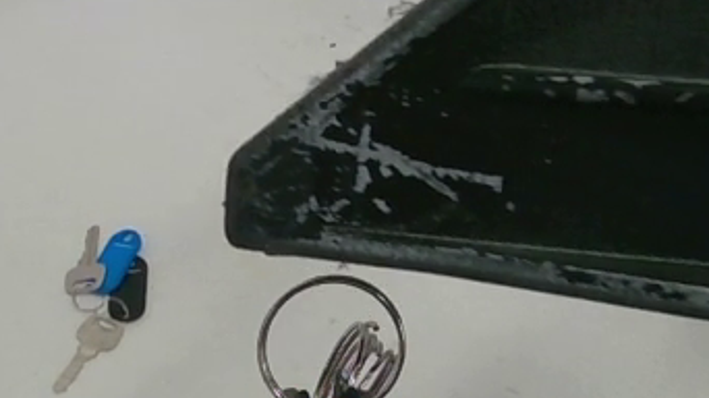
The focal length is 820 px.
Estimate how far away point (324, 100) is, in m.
0.10
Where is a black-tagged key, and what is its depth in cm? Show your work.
Pixel: (125, 305)
Edge pixels: (115, 321), (148, 273)
Span in pixels = sqrt((148 - 115)**2 + (321 - 273)**2) = 58 px
Actual span ~ 3.5 cm
Depth = focal length * actual span / span in pixels = 820 * 3.5 / 58 = 49.5 cm
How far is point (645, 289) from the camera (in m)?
0.10
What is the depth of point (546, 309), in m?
0.49
